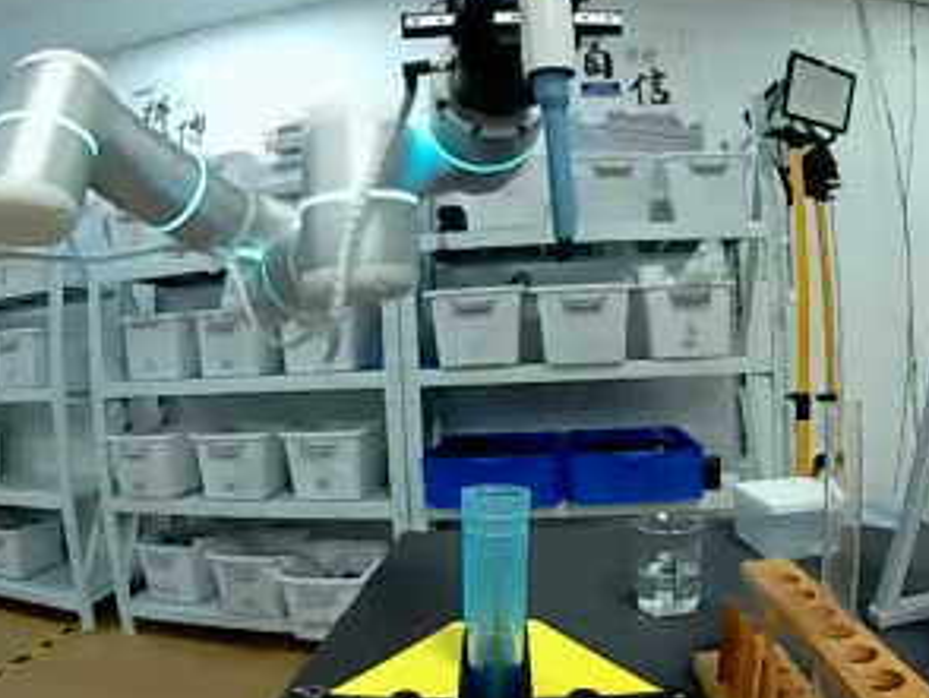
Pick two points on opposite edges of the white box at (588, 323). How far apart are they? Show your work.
True size ≈ 24.0 cm
Opposite edges: (541, 323), (624, 323)
Apparent size = 624 - 541 = 83 px
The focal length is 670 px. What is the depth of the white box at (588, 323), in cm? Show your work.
Depth = focal length × true size / apparent size = 670 × 24.0 / 83 = 193.7 cm
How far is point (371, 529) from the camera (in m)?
2.343
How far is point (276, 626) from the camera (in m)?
2.091
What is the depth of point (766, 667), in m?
0.325
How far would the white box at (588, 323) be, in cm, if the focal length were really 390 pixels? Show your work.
Depth = focal length × true size / apparent size = 390 × 24.0 / 83 = 112.8 cm
